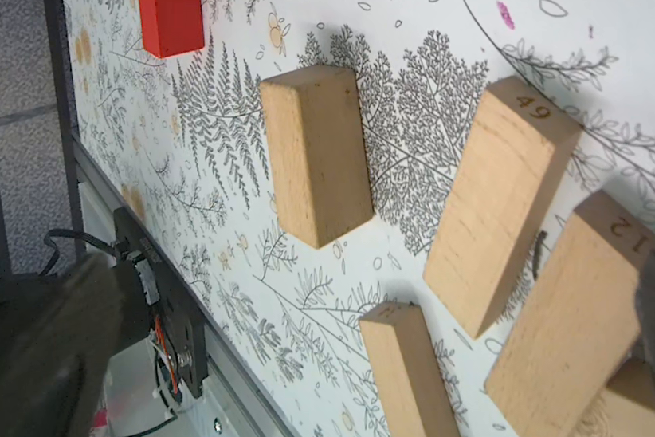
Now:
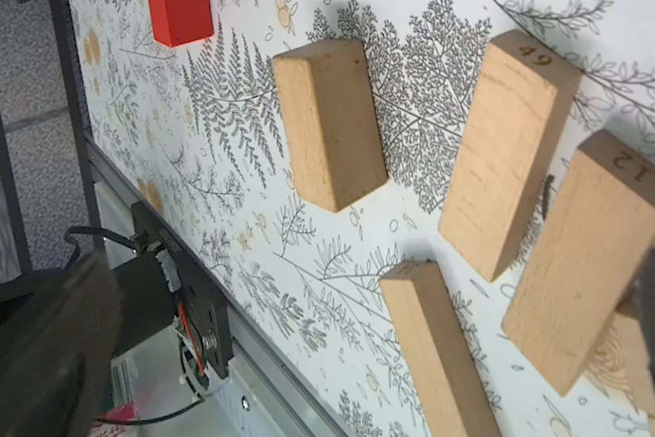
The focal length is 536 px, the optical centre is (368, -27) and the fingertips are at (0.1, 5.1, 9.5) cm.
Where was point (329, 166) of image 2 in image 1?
[313, 200]
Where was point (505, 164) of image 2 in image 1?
[496, 219]
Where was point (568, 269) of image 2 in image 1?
[557, 336]
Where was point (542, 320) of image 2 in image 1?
[527, 385]
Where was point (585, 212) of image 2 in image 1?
[578, 279]
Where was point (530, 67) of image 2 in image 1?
[527, 120]
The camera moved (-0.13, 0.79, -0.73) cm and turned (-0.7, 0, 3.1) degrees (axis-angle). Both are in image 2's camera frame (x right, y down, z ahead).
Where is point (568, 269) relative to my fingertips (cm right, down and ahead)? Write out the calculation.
Same point in image 1: (557, 336)
Lens distortion: small
With the camera's turn undone = (557, 336) rotated by (0.7, 0, -3.1) degrees = (575, 316)
Shift in y = 316 - 269 = 47 px
Pixels from centre = 316 - (-27) = 343 px
Depth = (focal length · move down - pixels from centre · move ahead) / shift = (536 · 0.79 - 343 · (-0.73)) / 47 = (423.44 - (-250.39)) / 47 = 673.83 / 47 = 14.3 cm
Right of the camera ≈ 5.3 cm
Down from the camera ≈ 7.3 cm
From the fingertips = (right, down, depth) - fingertips = (5.3, 7.3, 14.3) - (0.1, 5.1, 9.5) = (5.2, 2.2, 4.8) cm
Between the fingers? no
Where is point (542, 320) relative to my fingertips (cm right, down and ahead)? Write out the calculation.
Same point in image 1: (527, 385)
Lens distortion: small
With the camera's turn undone = (527, 385) rotated by (0.7, 0, -3.1) degrees = (547, 366)
Shift in y = 366 - 320 = 46 px
Pixels from centre = 366 - (-27) = 393 px
Depth = (focal length · move down - pixels from centre · move ahead) / shift = (536 · 0.79 - 393 · (-0.73)) / 46 = (423.44 - (-286.89)) / 46 = 710.33 / 46 = 15.4 cm
Right of the camera ≈ 5.0 cm
Down from the camera ≈ 9.3 cm
From the fingertips = (right, down, depth) - fingertips = (5.0, 9.3, 15.4) - (0.1, 5.1, 9.5) = (4.9, 4.2, 5.9) cm
Between the fingers? no
